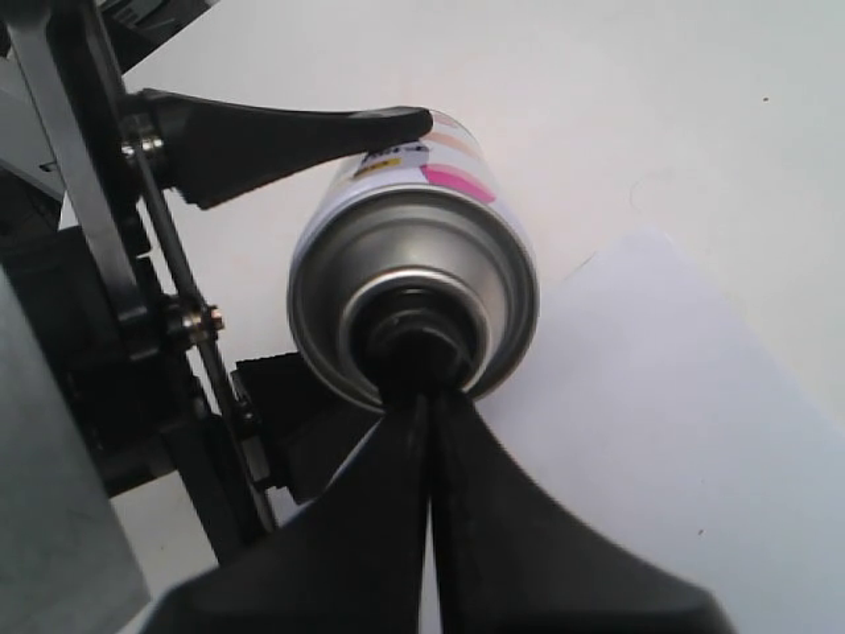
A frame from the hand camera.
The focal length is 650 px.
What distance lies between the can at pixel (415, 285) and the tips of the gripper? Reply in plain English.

The can at pixel (415, 285) is located 3.8cm from the end effector's fingertips.

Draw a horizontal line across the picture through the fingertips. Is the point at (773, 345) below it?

No.

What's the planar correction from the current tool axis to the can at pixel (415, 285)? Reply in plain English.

Aligning the claw with the can at pixel (415, 285) in the gripper frame takes 0.3cm to the left and 2.7cm up.

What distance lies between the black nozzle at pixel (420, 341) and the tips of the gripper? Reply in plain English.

The black nozzle at pixel (420, 341) is located 2.6cm from the end effector's fingertips.

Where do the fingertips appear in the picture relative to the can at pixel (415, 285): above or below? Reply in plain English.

The fingertips appear below the can at pixel (415, 285) in the picture.

